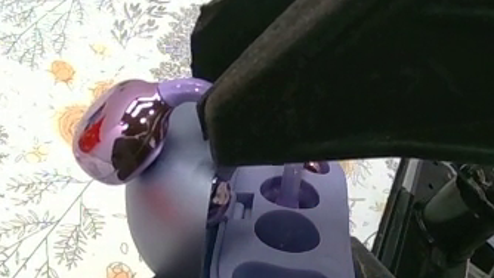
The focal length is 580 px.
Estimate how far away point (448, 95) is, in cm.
8.2
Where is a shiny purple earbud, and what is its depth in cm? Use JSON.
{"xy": [120, 135], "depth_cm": 8.9}
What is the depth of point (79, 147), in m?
0.092
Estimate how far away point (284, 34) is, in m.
0.078
